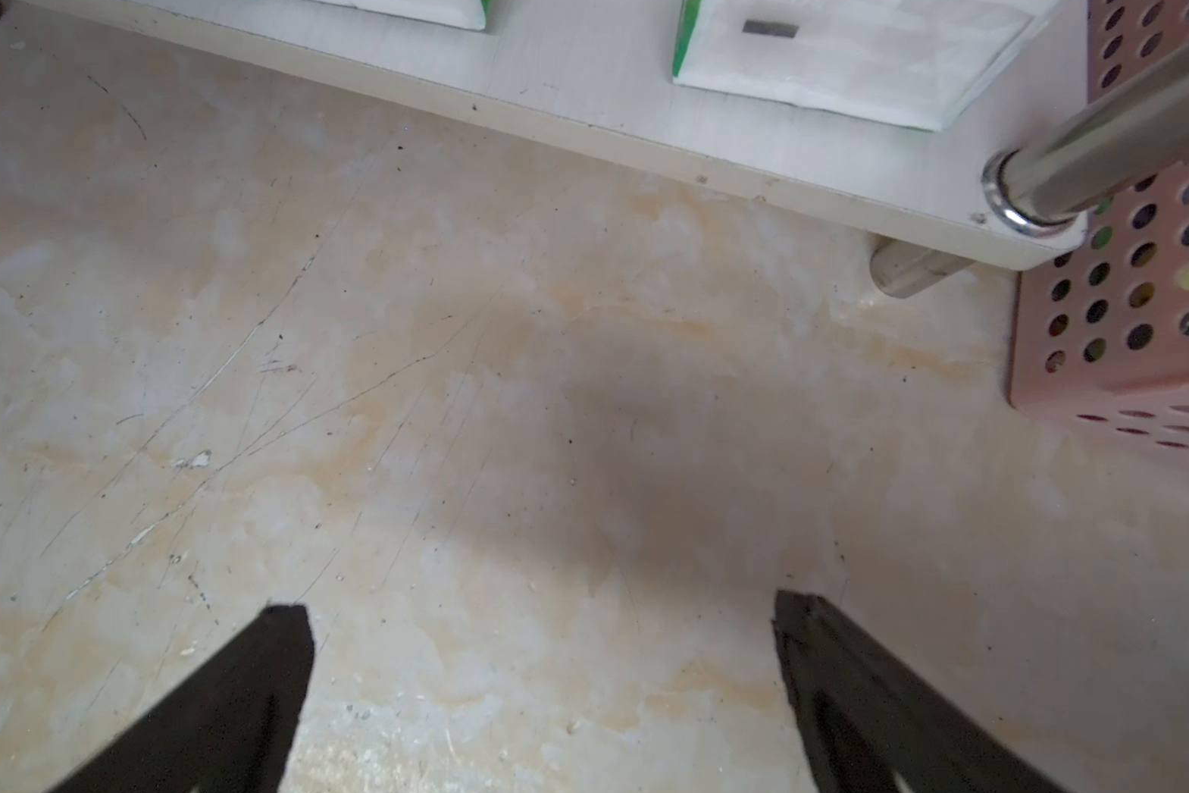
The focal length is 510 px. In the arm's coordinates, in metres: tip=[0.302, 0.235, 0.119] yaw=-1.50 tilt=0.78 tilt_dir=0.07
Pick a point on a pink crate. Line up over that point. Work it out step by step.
Pink crate: pixel (1134, 364)
Going straight down, the gripper lands at: (539, 585)
Gap right in the image ≈ 0.199 m
Gap up in the image ≈ 0.070 m
Image right, in the arm's axes = (cos(yaw), sin(yaw)) = (cos(-1.50), sin(-1.50)) = (0.071, -0.997)
Image up, in the arm's axes = (-sin(yaw), cos(yaw)) = (0.997, 0.071)
Move = gap right × image right + gap up × image up = 0.199 × (0.071, -0.997) + 0.070 × (0.997, 0.071) = (0.084, -0.193) m
Target = tip + move = (0.302, 0.235) + (0.084, -0.193) = (0.386, 0.042) m
Distance to move = √(0.084² + (-0.193)²) = 0.210 m
Lined up to begin with (within 0.02 m)? 0.210 ≥ 0.02, so no
